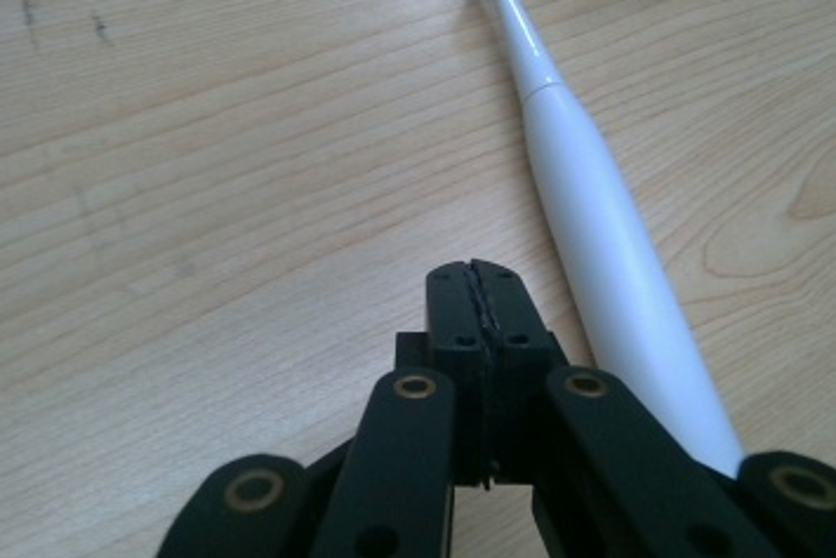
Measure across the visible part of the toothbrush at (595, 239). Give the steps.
Real size ≈ 2.4 cm
Opposite edges: (560, 255), (642, 220)
Size in the image = √((642 − 560)² + (255 − 220)²) = 89 px
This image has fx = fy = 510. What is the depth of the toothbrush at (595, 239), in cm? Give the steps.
Distance = focal length × real size ÷ size in the image = 510 × 2.4 ÷ 89 = 13.8 cm
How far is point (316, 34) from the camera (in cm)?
18.8
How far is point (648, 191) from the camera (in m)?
0.173
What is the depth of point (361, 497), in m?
0.053
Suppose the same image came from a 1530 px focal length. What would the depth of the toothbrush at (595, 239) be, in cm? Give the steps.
Distance = focal length × real size ÷ size in the image = 1530 × 2.4 ÷ 89 = 41.3 cm
